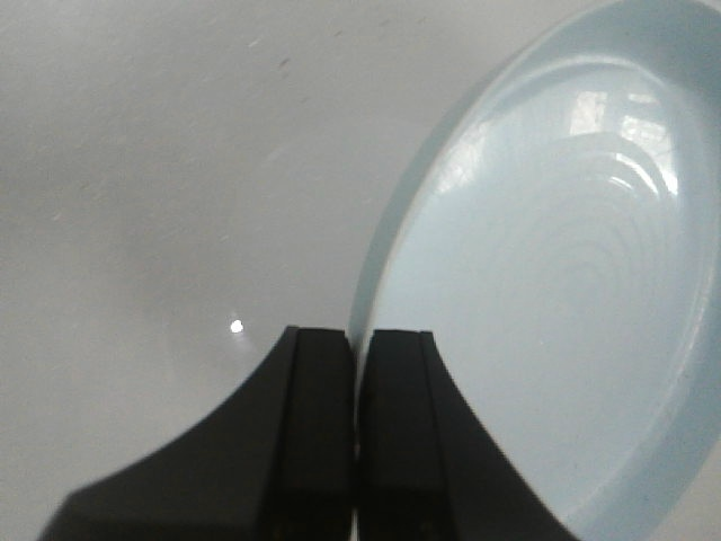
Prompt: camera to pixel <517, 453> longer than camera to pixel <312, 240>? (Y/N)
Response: N

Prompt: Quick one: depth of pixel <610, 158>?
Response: approximately 16.6 cm

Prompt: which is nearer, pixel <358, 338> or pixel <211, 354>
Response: pixel <358, 338>

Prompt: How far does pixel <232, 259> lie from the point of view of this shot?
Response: approximately 23.1 cm

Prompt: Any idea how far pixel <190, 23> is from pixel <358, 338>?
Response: approximately 15.7 cm

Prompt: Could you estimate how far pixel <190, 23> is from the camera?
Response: approximately 21.7 cm

